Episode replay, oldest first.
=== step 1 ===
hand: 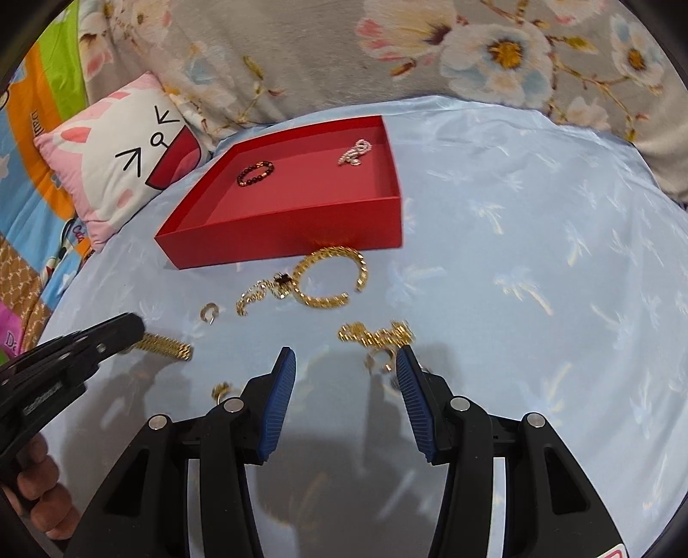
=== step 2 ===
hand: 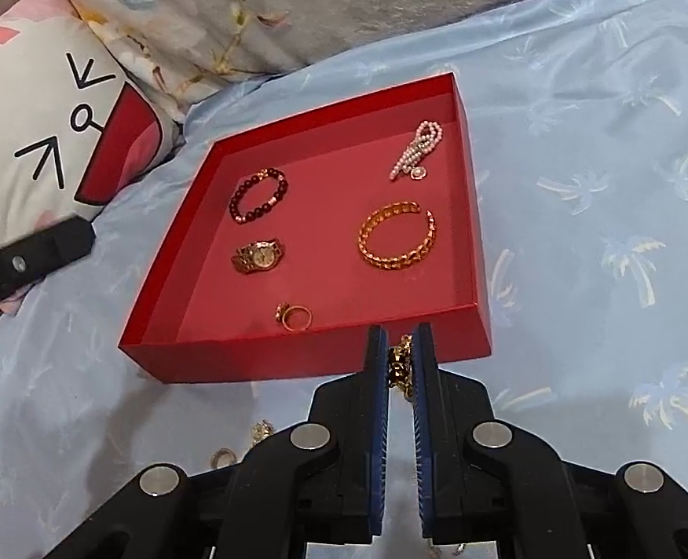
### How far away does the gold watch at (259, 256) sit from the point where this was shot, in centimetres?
37.2 cm.

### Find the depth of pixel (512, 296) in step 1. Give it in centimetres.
16.9 cm.

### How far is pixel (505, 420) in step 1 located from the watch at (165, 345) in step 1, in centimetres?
21.6 cm.

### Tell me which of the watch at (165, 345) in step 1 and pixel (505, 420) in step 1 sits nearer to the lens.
Pixel (505, 420) in step 1.

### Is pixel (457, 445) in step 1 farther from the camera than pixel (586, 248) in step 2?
No.

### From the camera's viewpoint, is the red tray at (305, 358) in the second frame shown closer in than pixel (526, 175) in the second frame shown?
Yes.

